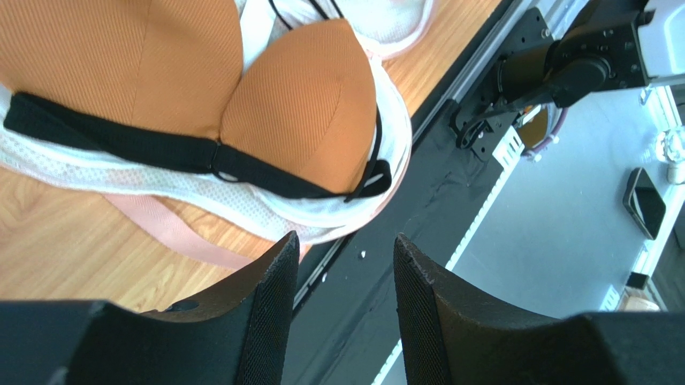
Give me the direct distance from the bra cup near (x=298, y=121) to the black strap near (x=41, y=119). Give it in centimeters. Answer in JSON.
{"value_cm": 14.9}
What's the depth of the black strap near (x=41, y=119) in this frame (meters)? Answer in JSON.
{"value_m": 0.197}
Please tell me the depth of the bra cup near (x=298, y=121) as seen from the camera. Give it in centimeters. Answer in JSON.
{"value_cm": 24.5}
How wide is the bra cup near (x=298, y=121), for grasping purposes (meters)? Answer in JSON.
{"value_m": 0.100}
